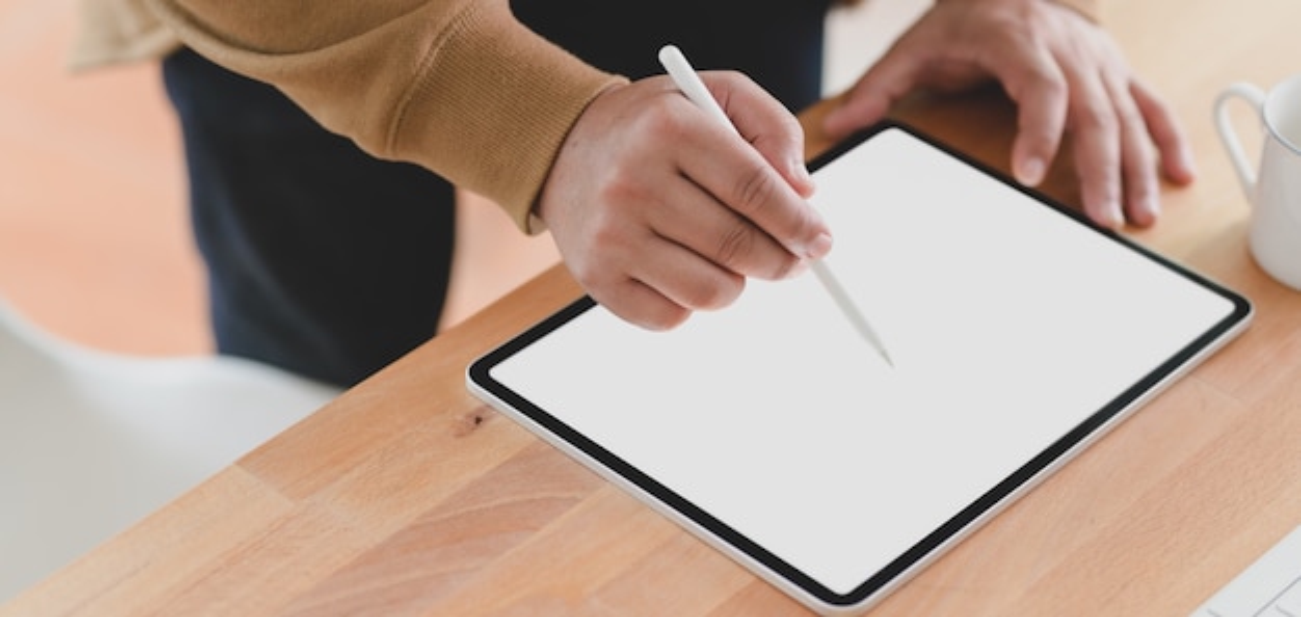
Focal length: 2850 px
- Guess the length of the blank white tablet screen. Tell me briefly.
- around 0.3 m
- Does the blank white tablet screen surpass 0.3 m in width?
- nope
- Give the depth of the white stylus pen relative to the camera. Tell me briefly.
- 1.2 m, roughly.
